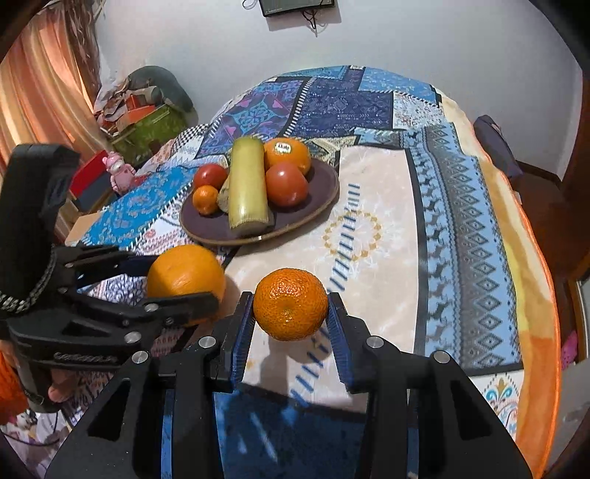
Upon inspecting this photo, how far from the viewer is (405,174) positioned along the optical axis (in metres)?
0.21

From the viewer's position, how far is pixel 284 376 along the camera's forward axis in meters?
0.13

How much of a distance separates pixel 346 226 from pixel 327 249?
0.03 metres

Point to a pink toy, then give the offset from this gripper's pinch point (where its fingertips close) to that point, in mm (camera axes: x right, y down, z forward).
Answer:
[118, 171], offset (-763, -362, 650)

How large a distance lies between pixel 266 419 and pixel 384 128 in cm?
43.3

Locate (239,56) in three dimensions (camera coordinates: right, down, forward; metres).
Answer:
(-0.300, -1.162, 1.035)

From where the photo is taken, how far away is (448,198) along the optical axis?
0.553 feet

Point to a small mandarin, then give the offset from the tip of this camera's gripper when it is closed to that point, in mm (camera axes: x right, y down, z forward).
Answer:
[290,308], offset (0, -7, -29)

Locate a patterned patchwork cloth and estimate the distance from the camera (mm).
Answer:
(461, 221), 153 mm

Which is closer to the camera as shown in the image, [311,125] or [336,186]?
[336,186]

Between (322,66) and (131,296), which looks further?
(322,66)

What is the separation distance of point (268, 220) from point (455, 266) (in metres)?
0.16

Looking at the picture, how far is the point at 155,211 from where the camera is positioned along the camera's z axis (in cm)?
31.5

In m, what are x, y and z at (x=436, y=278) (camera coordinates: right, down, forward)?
(0.107, 0.024, 0.139)

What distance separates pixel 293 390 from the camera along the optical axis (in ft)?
0.39

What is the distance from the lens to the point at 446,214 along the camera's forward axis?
16.1cm

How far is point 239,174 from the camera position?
0.698 feet

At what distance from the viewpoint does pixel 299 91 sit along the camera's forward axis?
0.45 m

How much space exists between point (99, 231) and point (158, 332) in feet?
1.21

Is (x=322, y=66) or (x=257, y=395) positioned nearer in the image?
(x=257, y=395)
